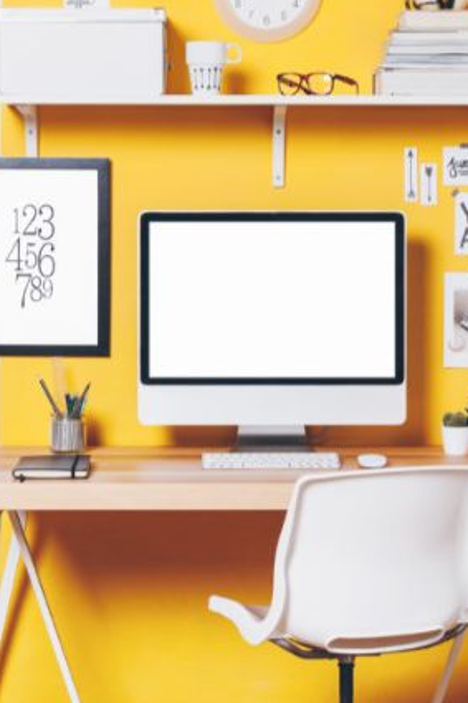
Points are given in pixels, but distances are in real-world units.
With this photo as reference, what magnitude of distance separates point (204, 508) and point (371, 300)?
2.13 ft

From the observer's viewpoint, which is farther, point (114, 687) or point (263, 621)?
point (114, 687)

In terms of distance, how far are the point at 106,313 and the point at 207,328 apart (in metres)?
0.32

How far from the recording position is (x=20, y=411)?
3.47 metres

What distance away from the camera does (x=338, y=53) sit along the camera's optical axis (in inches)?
133

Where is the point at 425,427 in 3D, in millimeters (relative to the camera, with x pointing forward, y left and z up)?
(3458, -455, -180)

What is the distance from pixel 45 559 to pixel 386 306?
101 cm

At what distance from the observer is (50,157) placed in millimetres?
3410

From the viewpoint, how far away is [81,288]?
136 inches

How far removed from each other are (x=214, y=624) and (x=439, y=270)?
99 cm

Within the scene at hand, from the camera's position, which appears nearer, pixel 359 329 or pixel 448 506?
pixel 448 506

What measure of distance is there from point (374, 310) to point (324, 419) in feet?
0.87

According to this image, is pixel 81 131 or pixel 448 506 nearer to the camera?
pixel 448 506

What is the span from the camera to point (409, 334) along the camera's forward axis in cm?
344

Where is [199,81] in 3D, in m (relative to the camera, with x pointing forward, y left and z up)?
(3.21, 0.08, 0.60)

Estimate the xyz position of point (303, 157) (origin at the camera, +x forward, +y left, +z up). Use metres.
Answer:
(3.41, -0.16, 0.46)

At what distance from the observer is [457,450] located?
10.7ft

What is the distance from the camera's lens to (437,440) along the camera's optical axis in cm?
347

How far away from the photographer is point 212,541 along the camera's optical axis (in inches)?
137

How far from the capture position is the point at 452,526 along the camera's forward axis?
2.71 m

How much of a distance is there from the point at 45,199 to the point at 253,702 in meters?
1.28
